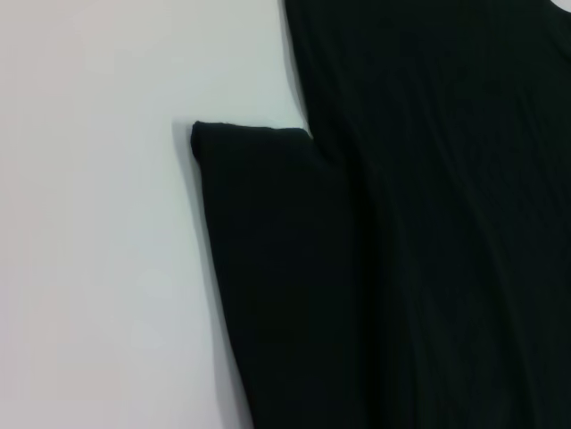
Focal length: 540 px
**Question:** Tell me the distance from the viewpoint to the spot at (19, 400). (Unit: metres) Round it.
**Answer:** 0.15 m

**Question:** What's the distance between the spot at (514, 289) and the spot at (102, 214) (metres)? Round it.
**Answer:** 0.25 m

**Question:** Looking at this photo, is the spot at (175, 378) or the spot at (140, 145) farther from where the picture was taken?
**Answer:** the spot at (140, 145)

**Question:** How far off is the spot at (514, 289) from whoever took this picture (metres)? Round it.
**Answer:** 0.33 m

**Question:** Which is closer to the camera if you compare the spot at (190, 282) and the spot at (296, 107)?
**Answer:** the spot at (190, 282)

**Question:** How far are the spot at (190, 282) and the spot at (140, 145) from each other (metres)? Round it.
**Answer:** 0.06 m

